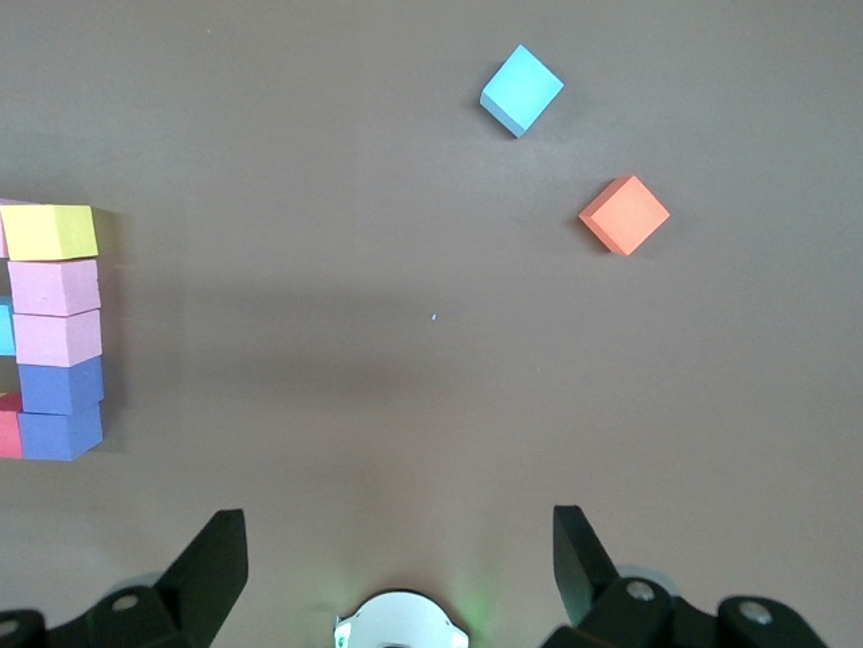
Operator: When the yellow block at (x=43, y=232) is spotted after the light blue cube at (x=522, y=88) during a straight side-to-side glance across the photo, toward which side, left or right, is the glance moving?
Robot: left
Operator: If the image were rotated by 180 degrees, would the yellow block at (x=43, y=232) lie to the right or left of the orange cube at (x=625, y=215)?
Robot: right
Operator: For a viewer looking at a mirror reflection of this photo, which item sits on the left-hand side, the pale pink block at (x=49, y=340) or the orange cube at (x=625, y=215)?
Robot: the orange cube
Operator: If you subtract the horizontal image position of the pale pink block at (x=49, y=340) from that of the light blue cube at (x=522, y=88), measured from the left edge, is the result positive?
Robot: yes
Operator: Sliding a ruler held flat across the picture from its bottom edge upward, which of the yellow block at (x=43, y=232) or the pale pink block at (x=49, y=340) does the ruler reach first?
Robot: the pale pink block
